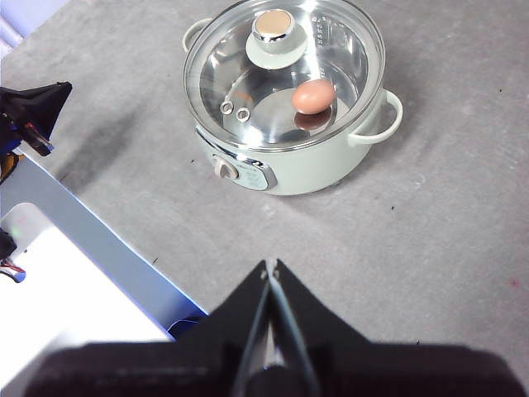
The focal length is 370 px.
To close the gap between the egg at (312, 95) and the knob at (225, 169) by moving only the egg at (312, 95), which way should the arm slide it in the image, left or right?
left
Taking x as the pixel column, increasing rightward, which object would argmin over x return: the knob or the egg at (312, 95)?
the knob
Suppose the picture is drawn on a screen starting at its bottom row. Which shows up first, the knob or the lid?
the knob
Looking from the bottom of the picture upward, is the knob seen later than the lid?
no
